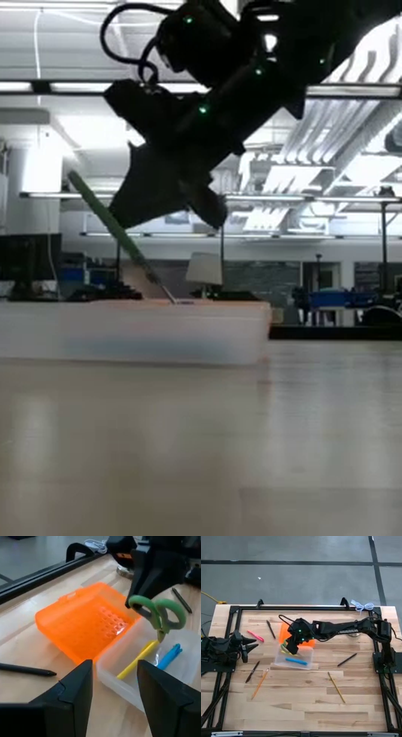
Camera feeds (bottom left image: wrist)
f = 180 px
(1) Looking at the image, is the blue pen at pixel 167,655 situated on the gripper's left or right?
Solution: Relative to my fingers, the blue pen at pixel 167,655 is on my right.
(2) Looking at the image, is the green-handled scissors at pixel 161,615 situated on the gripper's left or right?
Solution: Relative to my fingers, the green-handled scissors at pixel 161,615 is on my right.
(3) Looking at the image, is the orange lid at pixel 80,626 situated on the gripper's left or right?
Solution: Relative to my fingers, the orange lid at pixel 80,626 is on my left.
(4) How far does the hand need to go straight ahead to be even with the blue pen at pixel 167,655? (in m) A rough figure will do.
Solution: The approach depth from the fingertips to the blue pen at pixel 167,655 is about 0.22 m.
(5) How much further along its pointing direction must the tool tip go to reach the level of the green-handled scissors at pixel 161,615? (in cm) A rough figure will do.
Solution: For the fingertips to be even with the green-handled scissors at pixel 161,615, the arm must advance 13 cm.
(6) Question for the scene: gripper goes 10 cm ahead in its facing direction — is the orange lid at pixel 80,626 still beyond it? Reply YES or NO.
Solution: YES.
